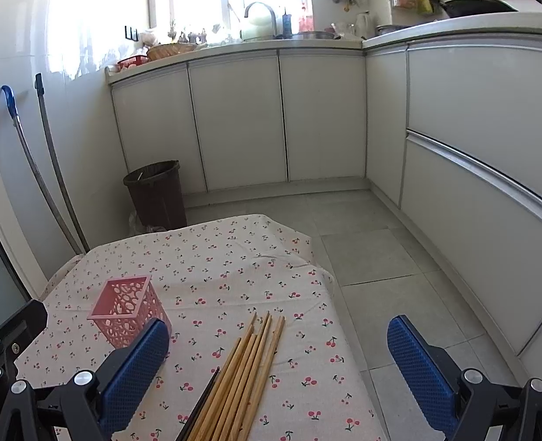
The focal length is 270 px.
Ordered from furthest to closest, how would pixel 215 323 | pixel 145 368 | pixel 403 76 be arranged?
pixel 403 76
pixel 215 323
pixel 145 368

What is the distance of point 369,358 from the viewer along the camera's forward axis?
54.1 cm

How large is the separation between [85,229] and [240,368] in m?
0.870

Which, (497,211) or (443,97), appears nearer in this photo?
(497,211)

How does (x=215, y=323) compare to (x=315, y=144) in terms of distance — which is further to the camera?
(x=315, y=144)

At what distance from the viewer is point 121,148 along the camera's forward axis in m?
1.155

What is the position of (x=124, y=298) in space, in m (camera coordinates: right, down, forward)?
(-0.210, 0.106, 0.333)

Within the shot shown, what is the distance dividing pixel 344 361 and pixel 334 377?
2.6cm

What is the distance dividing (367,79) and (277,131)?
49.8 cm

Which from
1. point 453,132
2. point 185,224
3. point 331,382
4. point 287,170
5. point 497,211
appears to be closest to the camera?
point 331,382

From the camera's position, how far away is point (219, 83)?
1075 mm

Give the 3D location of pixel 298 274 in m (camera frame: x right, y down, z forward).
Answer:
(0.047, 0.092, 0.452)

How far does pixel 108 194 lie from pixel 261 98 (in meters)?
0.792

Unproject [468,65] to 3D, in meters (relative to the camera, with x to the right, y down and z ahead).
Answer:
(0.474, -0.395, 0.445)

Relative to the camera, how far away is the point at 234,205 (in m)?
1.344

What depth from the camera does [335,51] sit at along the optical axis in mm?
1024

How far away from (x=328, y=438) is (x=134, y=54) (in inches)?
72.06

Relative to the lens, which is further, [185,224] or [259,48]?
[185,224]

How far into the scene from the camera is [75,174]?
2.624ft

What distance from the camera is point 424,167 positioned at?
769mm

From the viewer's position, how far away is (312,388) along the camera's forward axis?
26.3cm

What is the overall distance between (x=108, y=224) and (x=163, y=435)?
1005 millimetres

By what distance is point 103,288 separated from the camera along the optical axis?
304 millimetres
